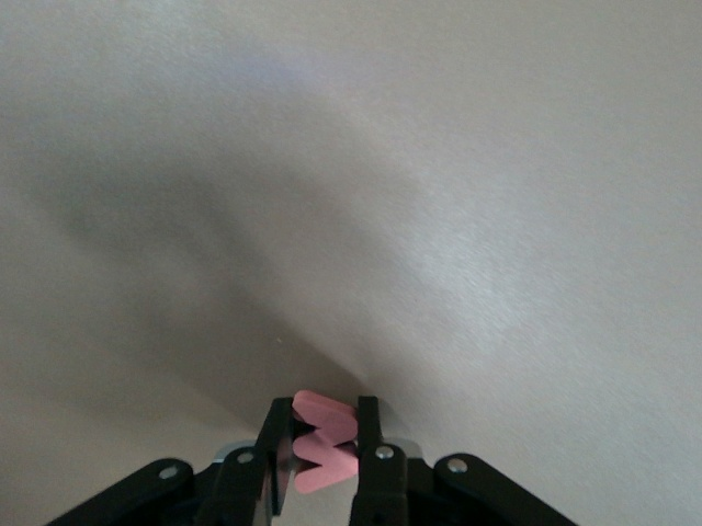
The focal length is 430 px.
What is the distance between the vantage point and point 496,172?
0.151 m

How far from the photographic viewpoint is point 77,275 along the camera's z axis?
15.2cm

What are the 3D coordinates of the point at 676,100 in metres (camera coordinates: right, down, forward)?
(0.116, -0.059, 0.151)

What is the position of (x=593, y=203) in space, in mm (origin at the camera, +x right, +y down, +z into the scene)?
(88, -22, 153)

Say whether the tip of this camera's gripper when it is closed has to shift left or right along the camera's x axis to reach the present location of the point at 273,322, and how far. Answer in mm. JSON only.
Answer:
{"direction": "left", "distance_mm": 18}

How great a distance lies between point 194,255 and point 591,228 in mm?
145

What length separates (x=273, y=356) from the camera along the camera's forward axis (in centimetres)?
15.6

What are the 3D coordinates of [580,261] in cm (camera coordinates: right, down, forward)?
(8.4, -0.1, 15.6)

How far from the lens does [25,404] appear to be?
6.15 inches

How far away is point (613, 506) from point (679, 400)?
49 mm

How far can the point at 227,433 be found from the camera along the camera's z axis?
0.159 m

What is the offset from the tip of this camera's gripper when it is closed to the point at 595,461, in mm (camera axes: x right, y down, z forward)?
(105, 17, 1)

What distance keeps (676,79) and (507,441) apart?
0.146m

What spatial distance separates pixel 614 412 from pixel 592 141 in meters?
0.103

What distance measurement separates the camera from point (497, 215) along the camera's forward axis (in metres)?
0.153

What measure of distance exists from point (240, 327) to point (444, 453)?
0.091 m

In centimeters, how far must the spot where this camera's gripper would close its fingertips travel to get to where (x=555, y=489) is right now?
9.5

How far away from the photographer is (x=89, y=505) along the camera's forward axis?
0.316 feet

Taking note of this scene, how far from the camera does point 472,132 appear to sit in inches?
5.89

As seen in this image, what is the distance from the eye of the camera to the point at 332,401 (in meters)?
0.155

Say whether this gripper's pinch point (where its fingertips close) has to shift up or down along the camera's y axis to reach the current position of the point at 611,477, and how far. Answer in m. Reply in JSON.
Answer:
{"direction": "down", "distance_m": 0.024}

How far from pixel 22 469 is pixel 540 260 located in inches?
8.23
